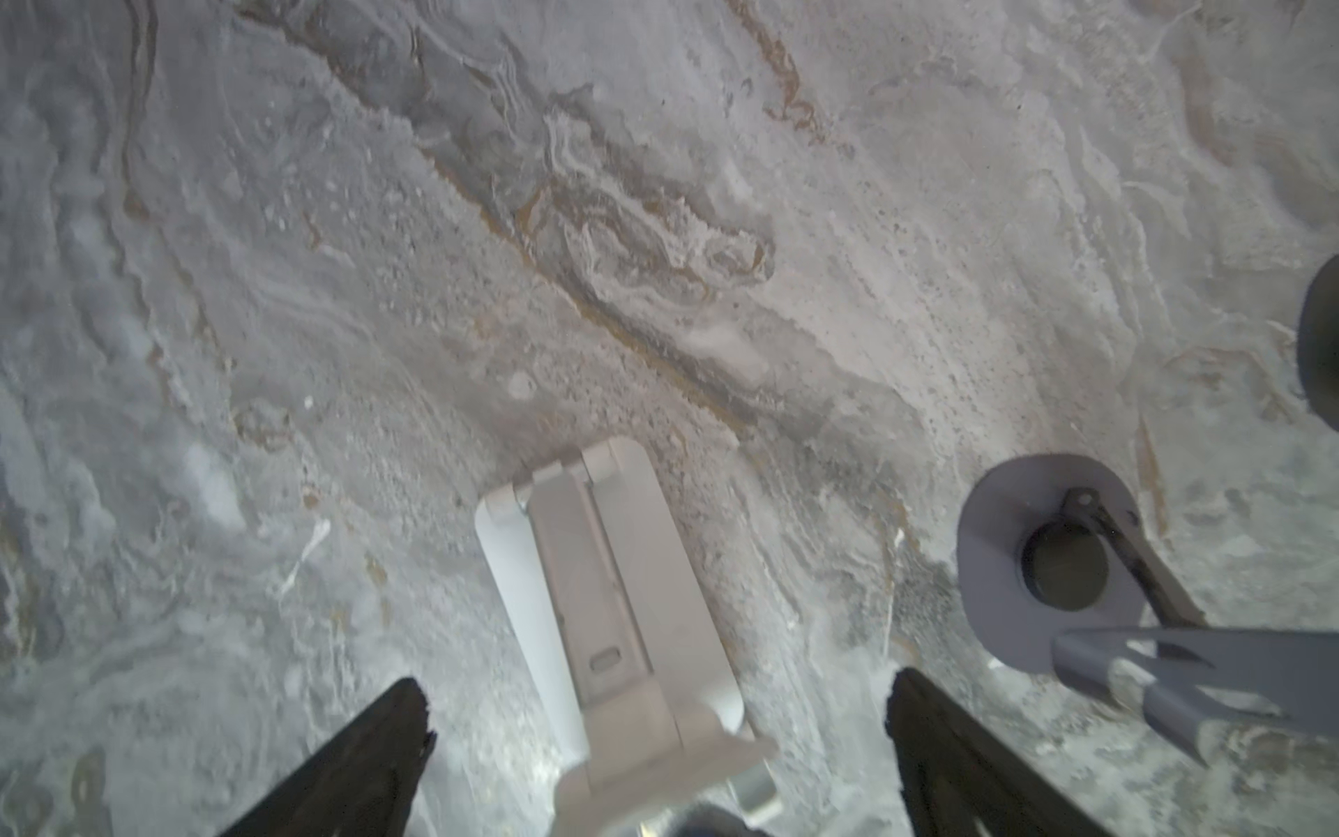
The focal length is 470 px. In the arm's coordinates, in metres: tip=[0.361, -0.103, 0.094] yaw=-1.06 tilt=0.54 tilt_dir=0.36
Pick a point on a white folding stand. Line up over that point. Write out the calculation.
White folding stand: at (625, 754)
Where the gripper would land: (630, 594)
Gap right in the image ≈ -0.004 m
Gap up in the image ≈ -0.022 m
Image right, in the arm's axes = (cos(yaw), sin(yaw)) = (cos(-1.06), sin(-1.06)) = (0.489, -0.872)
Image up, in the arm's axes = (-sin(yaw), cos(yaw)) = (0.872, 0.489)
Move = gap right * image right + gap up * image up = -0.004 * (0.489, -0.872) + (-0.022) * (0.872, 0.489) = (-0.021, -0.007) m
Target = tip + move = (0.361, -0.103) + (-0.021, -0.007) = (0.340, -0.110) m
Distance to move = sqrt((-0.021)^2 + (-0.007)^2) = 0.022 m
Lined up before the move (within 0.02 m)? 0.022 >= 0.02, so no
